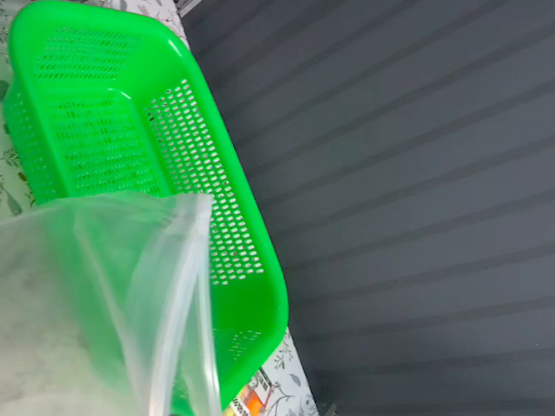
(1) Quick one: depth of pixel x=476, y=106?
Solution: 25.0 inches
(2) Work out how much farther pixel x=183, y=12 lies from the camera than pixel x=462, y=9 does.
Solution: 5.7 inches
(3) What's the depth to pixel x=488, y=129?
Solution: 24.9 inches
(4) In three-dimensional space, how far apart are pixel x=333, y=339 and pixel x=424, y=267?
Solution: 7.0 inches
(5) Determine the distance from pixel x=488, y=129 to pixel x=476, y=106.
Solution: 1.2 inches
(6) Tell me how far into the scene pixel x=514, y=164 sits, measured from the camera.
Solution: 24.7 inches
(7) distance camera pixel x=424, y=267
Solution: 26.8 inches
